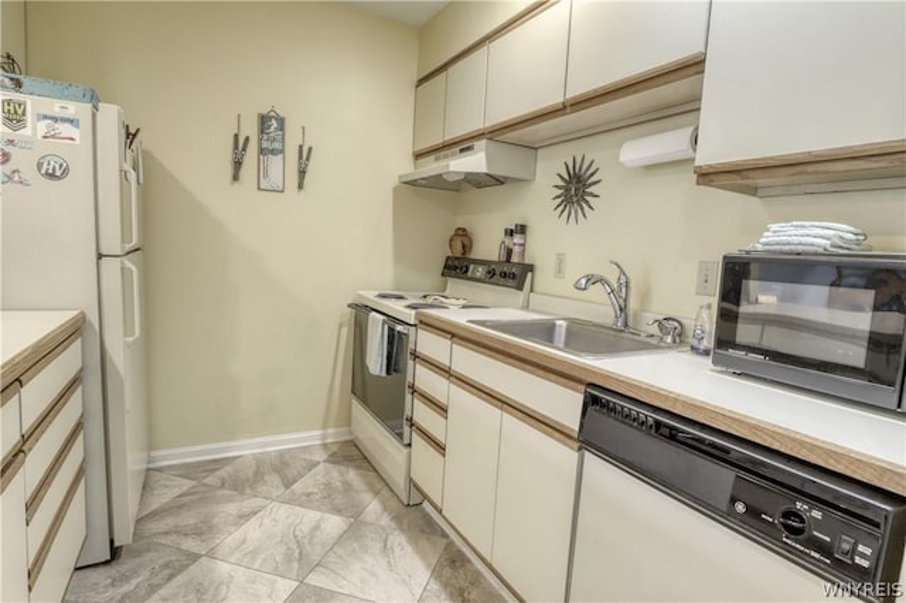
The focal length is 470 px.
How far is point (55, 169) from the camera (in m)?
1.508
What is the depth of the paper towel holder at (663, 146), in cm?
164.1
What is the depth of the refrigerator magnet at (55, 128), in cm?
148.8
